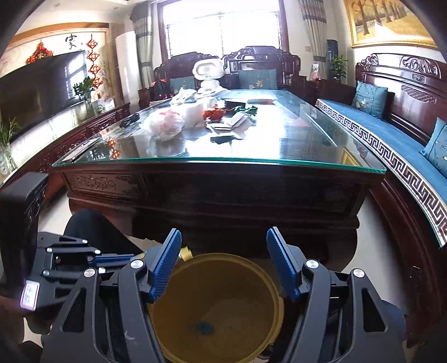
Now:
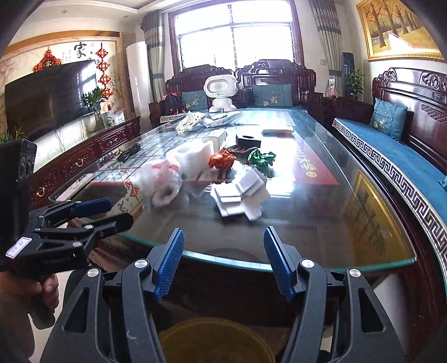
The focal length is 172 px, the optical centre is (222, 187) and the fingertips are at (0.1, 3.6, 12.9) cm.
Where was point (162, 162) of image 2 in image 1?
[167, 110]
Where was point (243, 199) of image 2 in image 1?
[232, 129]
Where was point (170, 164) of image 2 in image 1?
[173, 111]
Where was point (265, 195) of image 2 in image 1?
[249, 125]
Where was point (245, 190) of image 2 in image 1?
[234, 123]
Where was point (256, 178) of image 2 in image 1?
[242, 116]
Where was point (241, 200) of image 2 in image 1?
[231, 129]
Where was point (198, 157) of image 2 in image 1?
[195, 111]
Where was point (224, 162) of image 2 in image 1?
[216, 112]
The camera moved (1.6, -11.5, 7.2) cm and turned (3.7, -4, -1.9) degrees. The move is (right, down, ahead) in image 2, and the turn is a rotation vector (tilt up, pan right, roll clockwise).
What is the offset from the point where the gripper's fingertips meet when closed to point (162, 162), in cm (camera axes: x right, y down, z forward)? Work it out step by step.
In image 1: (167, 110)
Lens distortion: too large to triangulate
Estimated depth ≈ 31.3 cm
Right of the camera ≈ -11.5 cm
Down from the camera ≈ -4.8 cm
From the fingertips = (right, down, depth) - fingertips = (-11.5, -4.8, 31.3) - (0.1, 3.6, 12.9) = (-11.6, -8.4, 18.4) cm
Between the fingers? no
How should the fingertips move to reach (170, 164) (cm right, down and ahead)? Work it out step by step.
In image 1: (173, 111)
Lens distortion: too large to triangulate
Estimated depth ≈ 31.3 cm
Right of the camera ≈ -9.9 cm
Down from the camera ≈ -4.3 cm
From the fingertips = (right, down, depth) - fingertips = (-9.9, -4.3, 31.3) - (0.1, 3.6, 12.9) = (-10.0, -7.9, 18.4) cm
Between the fingers? no
